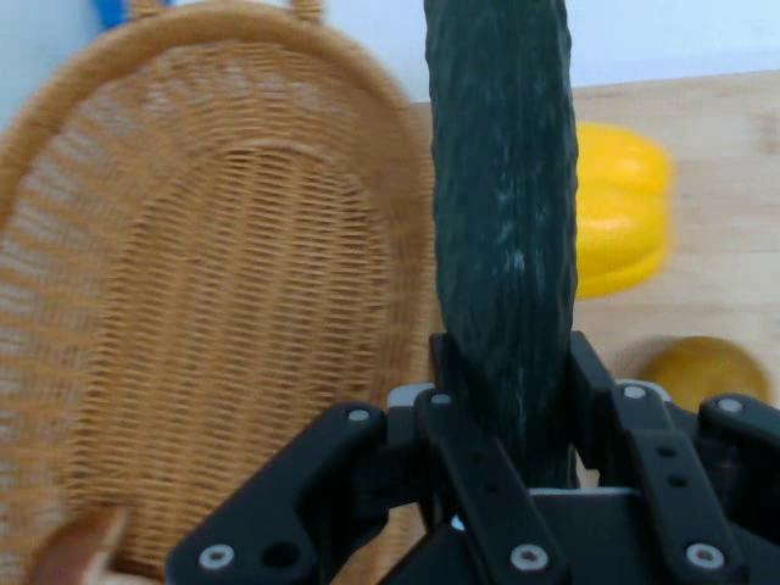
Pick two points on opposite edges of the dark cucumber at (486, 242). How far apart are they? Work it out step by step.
Actual size ≈ 3.2 cm
Opposite edges: (436, 245), (576, 238)
Size in pixels = √((576 − 436)² + (245 − 238)²) = 140 px
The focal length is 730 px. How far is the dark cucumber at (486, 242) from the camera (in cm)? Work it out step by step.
Depth = focal length × actual size / size in pixels = 730 × 3.2 / 140 = 16.7 cm
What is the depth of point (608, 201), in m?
0.320
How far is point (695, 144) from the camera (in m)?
0.373
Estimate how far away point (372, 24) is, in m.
0.443
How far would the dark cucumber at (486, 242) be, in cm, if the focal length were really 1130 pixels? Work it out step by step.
Depth = focal length × actual size / size in pixels = 1130 × 3.2 / 140 = 25.8 cm
